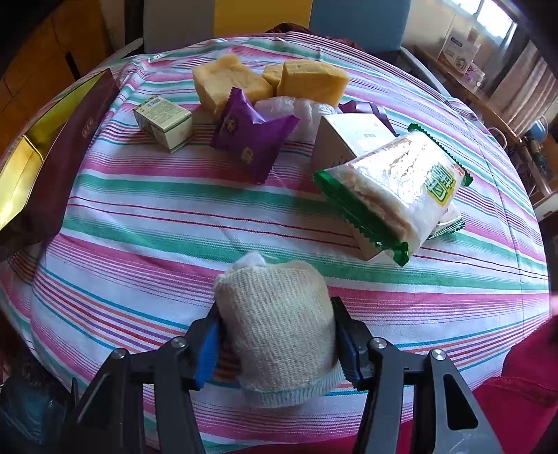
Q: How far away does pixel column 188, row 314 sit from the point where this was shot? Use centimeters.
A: 12 cm
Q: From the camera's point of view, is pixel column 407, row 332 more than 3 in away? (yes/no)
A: Yes
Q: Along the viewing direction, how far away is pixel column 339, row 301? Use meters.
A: 0.11 m
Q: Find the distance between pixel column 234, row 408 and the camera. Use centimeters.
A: 10 cm
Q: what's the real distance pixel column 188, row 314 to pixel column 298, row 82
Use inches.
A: 8 in
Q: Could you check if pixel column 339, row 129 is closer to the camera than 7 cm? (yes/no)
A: No
